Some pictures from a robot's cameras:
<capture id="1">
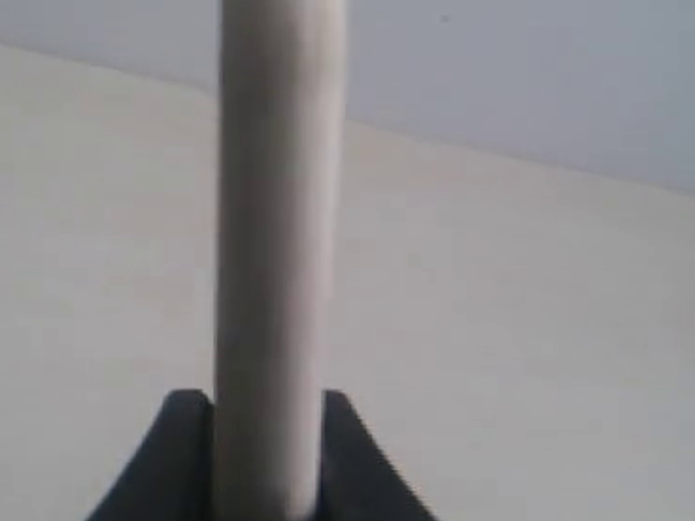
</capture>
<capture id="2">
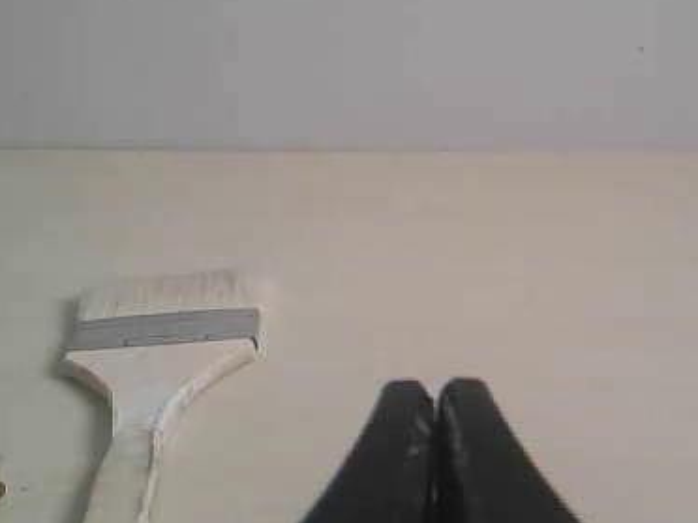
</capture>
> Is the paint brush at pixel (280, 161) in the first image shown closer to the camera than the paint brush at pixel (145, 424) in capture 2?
Yes.
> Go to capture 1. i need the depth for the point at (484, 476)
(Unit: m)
Around 0.412 m.
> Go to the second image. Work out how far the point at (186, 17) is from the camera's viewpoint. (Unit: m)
Around 0.666 m.
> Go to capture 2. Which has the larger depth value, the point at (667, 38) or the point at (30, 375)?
The point at (667, 38).
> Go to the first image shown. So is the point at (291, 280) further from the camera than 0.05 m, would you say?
Yes.
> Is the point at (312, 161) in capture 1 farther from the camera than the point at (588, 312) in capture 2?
No.
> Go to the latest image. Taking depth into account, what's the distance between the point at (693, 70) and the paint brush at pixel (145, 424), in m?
Around 0.431 m.
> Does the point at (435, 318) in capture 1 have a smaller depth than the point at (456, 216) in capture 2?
Yes.
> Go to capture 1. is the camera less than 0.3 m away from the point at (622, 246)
No.
